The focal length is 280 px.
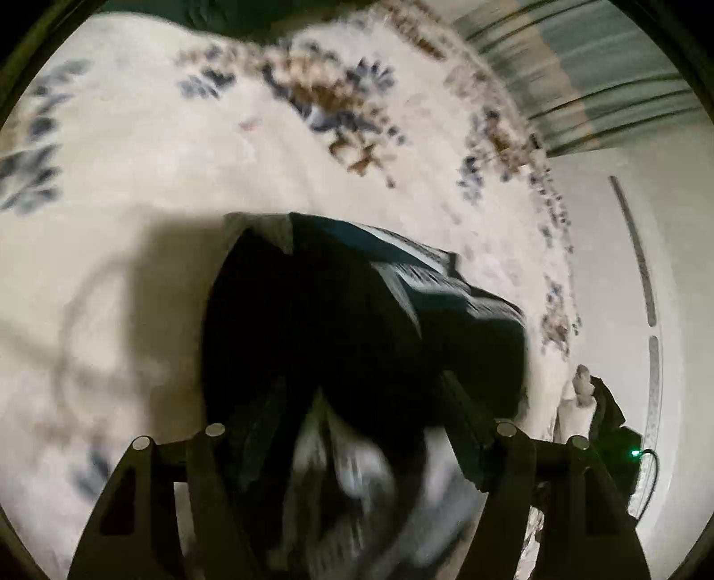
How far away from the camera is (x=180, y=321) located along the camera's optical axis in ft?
0.352

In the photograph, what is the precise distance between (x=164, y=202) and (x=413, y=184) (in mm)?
200

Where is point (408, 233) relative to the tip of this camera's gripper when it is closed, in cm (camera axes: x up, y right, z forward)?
(8.9, 3.8, 8.3)

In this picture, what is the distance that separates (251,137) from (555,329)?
0.581 m

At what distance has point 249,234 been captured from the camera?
0.132 m

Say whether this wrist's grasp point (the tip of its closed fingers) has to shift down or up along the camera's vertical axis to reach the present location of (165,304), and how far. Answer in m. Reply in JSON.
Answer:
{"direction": "up", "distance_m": 0.033}

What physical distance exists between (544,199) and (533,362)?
1.497ft

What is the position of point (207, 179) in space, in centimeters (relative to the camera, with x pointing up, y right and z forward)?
(6.6, -8.4, 12.0)

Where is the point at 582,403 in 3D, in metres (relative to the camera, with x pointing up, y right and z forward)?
(-0.249, 0.532, 0.459)

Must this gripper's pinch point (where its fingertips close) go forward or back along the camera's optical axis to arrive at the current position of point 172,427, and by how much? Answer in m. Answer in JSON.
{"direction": "back", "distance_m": 0.035}

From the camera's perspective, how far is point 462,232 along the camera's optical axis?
0.268 metres

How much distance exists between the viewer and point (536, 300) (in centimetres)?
38.8

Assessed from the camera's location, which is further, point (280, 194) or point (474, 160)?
point (474, 160)

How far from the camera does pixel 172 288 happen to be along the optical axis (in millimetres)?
106

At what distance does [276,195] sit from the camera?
0.146 metres

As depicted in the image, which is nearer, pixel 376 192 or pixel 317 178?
pixel 317 178

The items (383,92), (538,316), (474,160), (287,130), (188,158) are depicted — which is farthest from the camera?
(538,316)

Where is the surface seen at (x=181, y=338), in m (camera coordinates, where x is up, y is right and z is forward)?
(-0.018, -0.085, 0.107)

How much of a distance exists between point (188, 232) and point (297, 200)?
69 mm

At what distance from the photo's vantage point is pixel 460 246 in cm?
26.0

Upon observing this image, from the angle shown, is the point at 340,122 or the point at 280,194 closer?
the point at 280,194

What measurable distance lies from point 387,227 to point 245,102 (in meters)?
0.141

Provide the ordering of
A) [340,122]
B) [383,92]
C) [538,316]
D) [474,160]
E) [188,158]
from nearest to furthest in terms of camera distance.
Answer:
1. [188,158]
2. [340,122]
3. [383,92]
4. [474,160]
5. [538,316]

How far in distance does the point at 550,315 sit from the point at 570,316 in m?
0.212

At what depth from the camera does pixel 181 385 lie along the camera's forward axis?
103mm

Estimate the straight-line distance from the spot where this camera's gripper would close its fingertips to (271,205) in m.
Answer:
0.104

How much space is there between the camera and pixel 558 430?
47.5 cm
